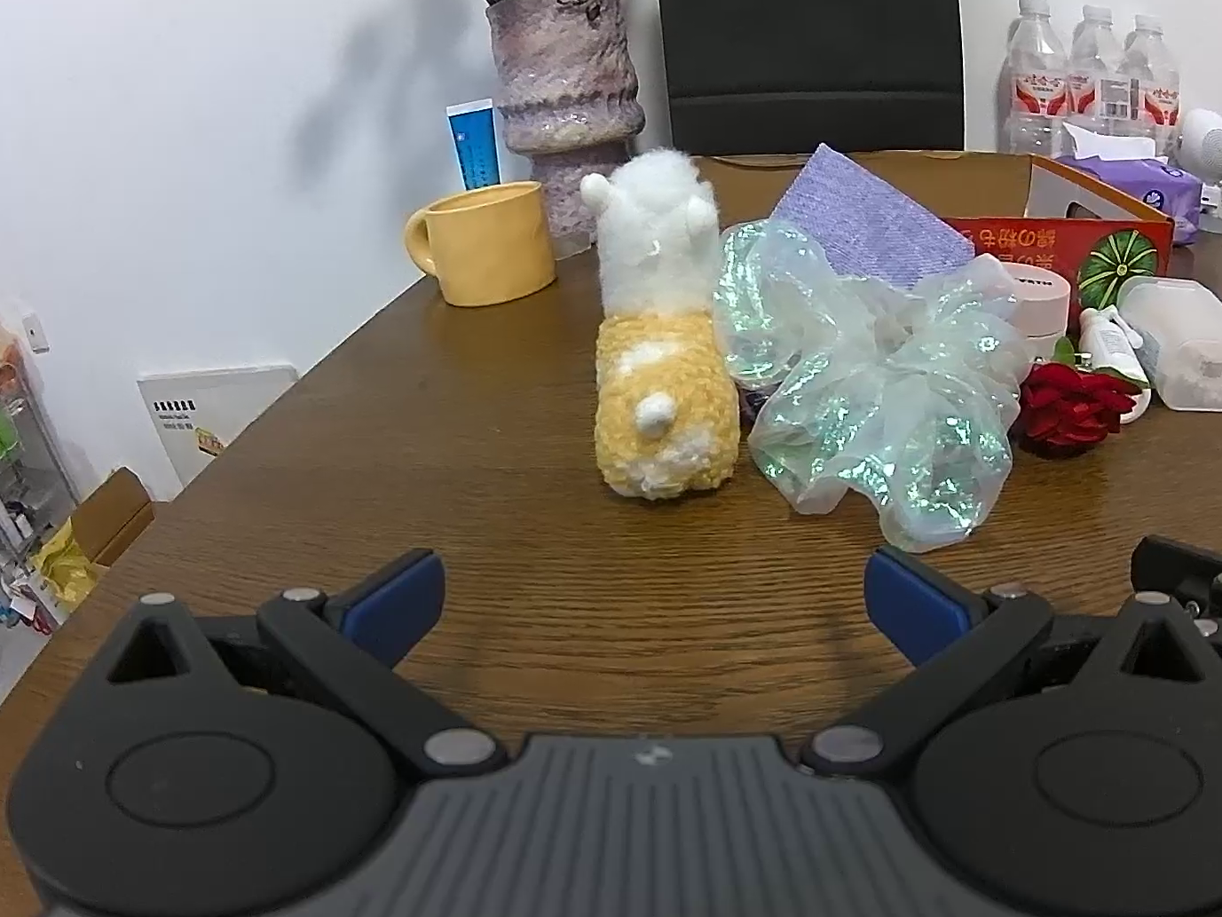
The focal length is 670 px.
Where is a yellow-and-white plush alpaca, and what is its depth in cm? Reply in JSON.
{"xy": [666, 418], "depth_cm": 21.3}
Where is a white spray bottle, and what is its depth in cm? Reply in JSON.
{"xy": [1109, 338], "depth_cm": 27.0}
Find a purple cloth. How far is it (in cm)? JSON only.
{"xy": [868, 230], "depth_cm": 30.4}
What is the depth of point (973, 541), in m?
0.209
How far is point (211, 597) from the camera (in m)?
0.223
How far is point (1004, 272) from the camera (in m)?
0.261
